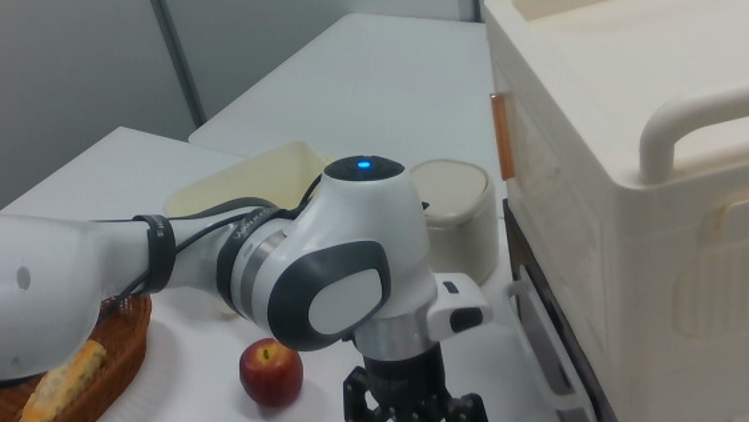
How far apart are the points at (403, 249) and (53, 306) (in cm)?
29.5
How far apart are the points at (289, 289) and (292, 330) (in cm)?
3.5
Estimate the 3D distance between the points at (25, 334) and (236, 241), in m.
0.22
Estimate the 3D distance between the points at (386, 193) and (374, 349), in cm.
15.4
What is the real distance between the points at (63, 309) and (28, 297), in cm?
2.5
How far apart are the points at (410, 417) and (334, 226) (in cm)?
24.0
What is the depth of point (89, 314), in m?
0.54
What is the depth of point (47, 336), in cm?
50.8
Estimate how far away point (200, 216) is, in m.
0.72
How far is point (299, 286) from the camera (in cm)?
62.7
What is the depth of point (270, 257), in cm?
64.8
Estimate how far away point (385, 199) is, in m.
0.66
